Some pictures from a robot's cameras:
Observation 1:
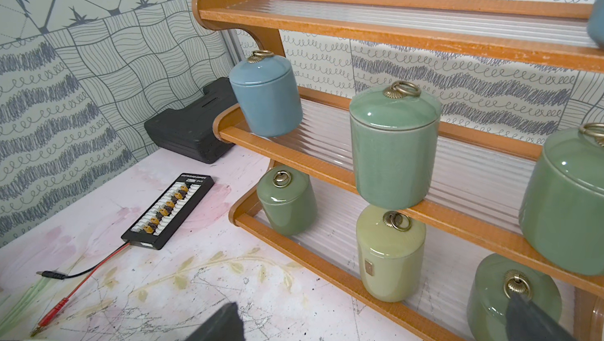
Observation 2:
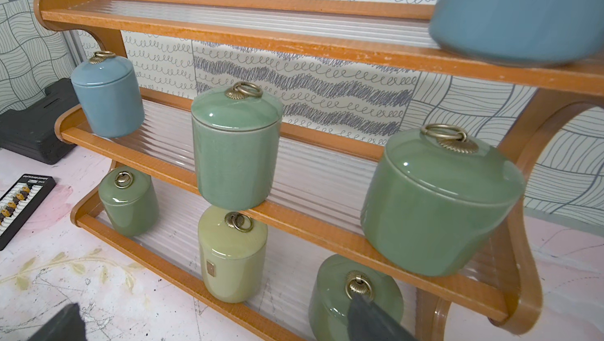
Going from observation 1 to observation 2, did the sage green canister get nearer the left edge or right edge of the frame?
left edge
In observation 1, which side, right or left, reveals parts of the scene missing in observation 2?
left
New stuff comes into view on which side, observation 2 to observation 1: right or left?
left
